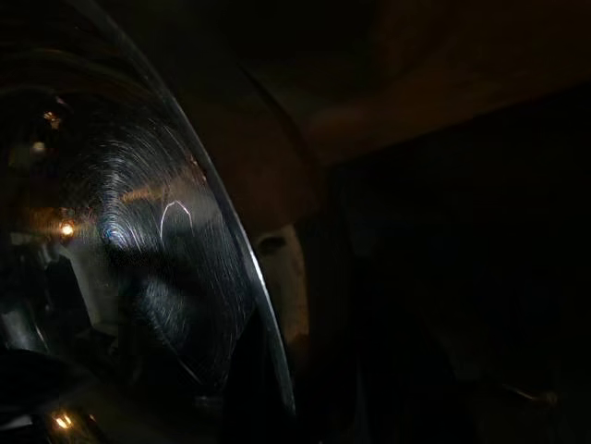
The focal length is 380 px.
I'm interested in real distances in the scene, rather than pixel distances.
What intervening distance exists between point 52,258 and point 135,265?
4.5cm

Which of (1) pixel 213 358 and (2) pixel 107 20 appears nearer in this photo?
(2) pixel 107 20

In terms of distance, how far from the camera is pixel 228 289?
126 mm

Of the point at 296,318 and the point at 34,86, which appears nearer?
the point at 296,318

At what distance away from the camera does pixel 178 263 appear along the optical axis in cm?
13.9

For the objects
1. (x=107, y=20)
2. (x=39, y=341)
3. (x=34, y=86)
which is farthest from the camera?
(x=39, y=341)

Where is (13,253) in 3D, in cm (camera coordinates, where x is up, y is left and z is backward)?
(-1.7, 12.4, -16.3)

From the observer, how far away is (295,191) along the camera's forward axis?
0.230 ft

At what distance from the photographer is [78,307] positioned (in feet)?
0.547

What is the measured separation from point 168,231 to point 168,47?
0.278 feet

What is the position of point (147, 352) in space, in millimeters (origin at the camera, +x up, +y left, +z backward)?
(-57, 62, -155)

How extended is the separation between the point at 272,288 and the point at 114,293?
0.417 ft

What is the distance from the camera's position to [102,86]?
0.119 meters

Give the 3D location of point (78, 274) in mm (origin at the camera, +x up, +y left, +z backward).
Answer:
(-26, 96, -166)

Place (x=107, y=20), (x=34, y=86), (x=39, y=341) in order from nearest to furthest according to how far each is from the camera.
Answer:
(x=107, y=20) < (x=34, y=86) < (x=39, y=341)

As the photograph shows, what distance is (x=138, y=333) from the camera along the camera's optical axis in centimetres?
15.7

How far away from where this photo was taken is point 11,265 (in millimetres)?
164

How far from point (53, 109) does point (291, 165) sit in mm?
109

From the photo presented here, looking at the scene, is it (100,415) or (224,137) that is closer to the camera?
(224,137)

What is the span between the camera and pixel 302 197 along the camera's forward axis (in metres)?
0.071

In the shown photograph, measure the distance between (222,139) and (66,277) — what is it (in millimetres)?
145

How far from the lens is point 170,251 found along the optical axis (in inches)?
5.52

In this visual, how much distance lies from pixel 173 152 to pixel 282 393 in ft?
0.270
